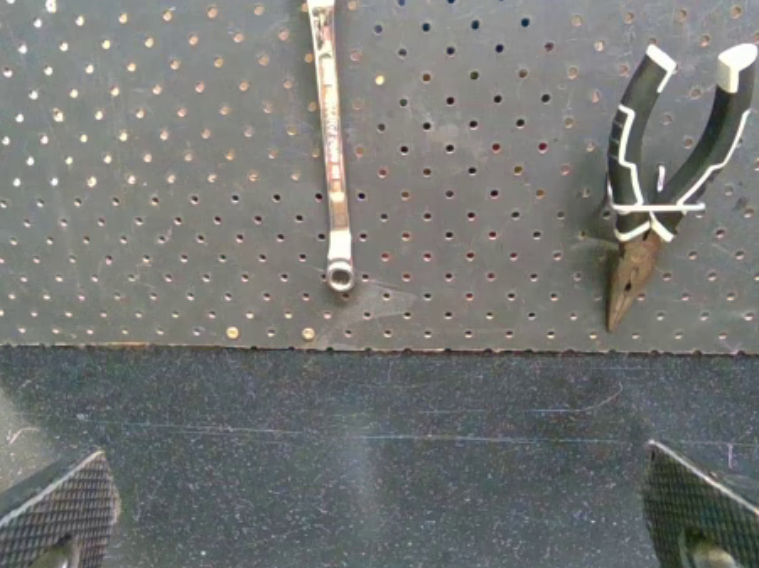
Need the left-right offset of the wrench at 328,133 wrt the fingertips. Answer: 36 millimetres to the left.
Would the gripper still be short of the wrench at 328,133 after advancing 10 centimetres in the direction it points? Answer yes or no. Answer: Yes.
